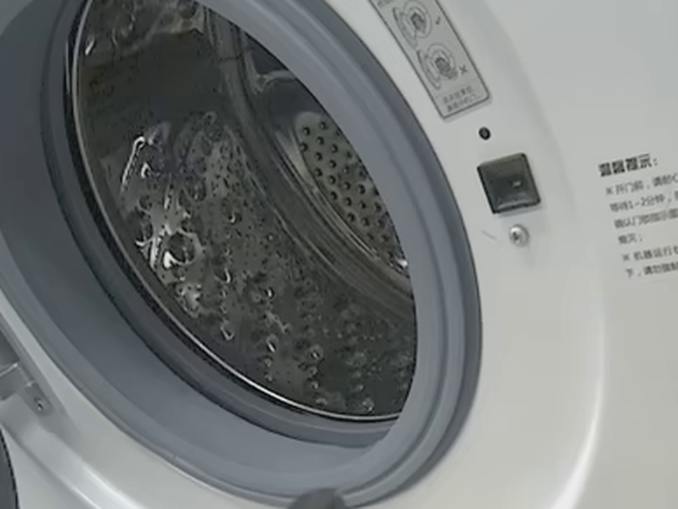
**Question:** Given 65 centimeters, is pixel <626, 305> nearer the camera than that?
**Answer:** Yes.

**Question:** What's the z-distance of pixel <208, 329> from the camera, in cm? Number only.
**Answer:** 63.8

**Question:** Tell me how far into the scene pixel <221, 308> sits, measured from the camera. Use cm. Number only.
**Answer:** 63.6

